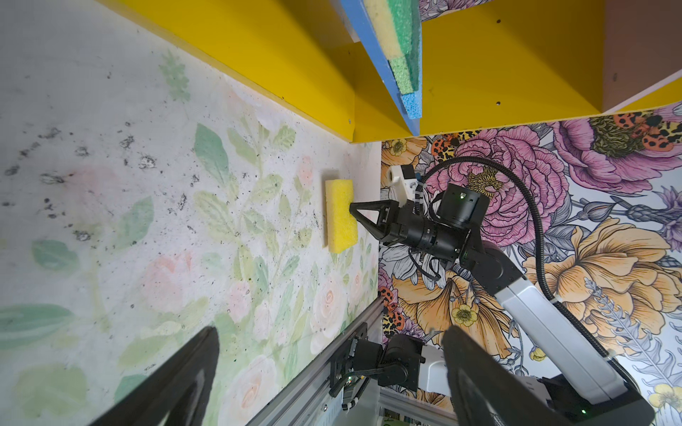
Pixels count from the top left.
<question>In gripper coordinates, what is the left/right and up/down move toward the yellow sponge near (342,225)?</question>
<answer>right by 0.9 inches; down by 5.5 inches</answer>
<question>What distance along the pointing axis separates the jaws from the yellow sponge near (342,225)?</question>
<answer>12.4 inches</answer>
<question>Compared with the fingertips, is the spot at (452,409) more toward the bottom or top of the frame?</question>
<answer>bottom</answer>
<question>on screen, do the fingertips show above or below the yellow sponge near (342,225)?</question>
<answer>below</answer>
